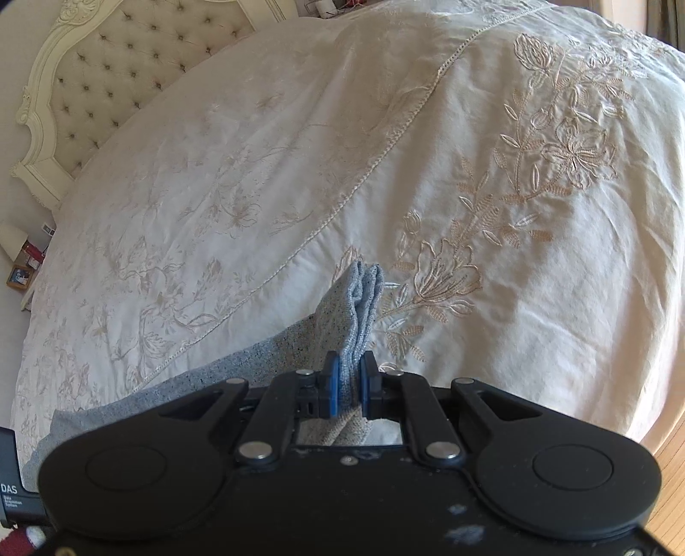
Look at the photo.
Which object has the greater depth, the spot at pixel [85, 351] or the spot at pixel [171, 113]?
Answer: The spot at pixel [171, 113].
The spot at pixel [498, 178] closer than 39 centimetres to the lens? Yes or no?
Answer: Yes.
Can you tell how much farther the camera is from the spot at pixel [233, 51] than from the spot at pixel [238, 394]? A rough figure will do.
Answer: Around 103 centimetres.
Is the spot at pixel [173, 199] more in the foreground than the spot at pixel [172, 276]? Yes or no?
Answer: No.
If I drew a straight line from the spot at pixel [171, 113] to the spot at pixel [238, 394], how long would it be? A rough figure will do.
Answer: Around 138 centimetres.
